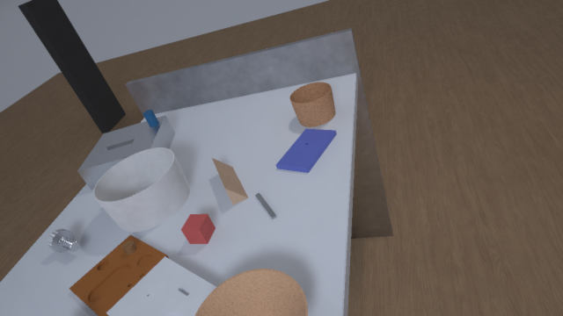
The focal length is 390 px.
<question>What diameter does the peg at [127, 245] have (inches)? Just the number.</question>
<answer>0.9</answer>
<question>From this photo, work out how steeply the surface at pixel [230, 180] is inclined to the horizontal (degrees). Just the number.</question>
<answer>54</answer>
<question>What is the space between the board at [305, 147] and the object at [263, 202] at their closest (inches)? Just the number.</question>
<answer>3.2</answer>
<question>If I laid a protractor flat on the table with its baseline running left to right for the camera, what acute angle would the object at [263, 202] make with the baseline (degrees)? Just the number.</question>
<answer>65</answer>
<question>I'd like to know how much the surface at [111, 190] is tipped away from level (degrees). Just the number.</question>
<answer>87</answer>
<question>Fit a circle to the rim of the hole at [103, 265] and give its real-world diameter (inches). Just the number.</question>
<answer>0.9</answer>
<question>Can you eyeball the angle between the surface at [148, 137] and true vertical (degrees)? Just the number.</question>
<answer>90</answer>
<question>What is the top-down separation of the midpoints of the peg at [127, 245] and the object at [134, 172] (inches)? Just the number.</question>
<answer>5.8</answer>
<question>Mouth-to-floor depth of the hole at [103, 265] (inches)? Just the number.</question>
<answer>0.3</answer>
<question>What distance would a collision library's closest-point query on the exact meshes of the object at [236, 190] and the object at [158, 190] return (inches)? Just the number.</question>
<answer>2.8</answer>
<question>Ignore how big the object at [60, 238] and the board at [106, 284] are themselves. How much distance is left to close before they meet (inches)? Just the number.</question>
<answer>3.1</answer>
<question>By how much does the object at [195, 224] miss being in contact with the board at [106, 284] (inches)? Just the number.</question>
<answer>1.7</answer>
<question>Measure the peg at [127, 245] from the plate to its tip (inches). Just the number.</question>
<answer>0.6</answer>
